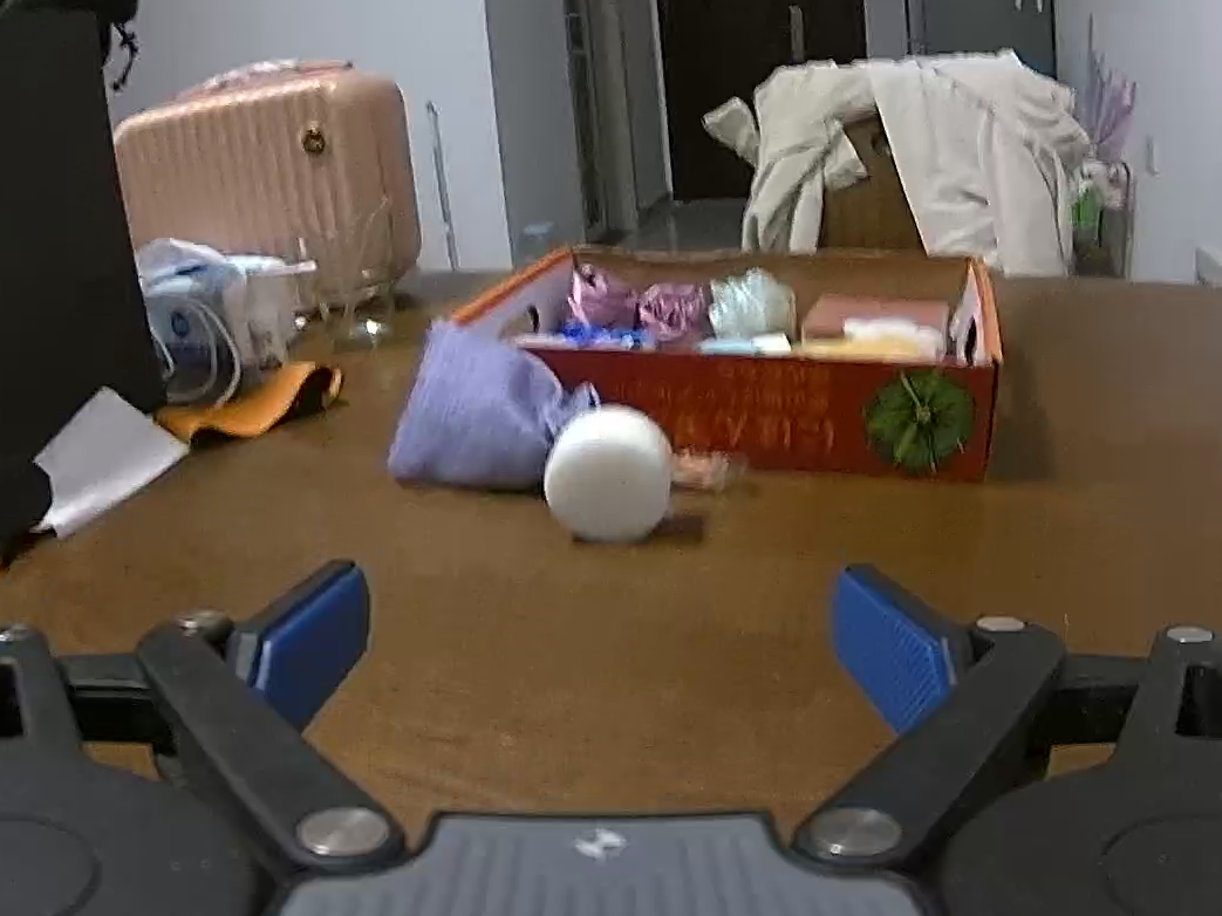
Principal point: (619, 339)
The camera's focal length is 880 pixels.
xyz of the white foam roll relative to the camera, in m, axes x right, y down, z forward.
(0.003, 0.043, 0.402)

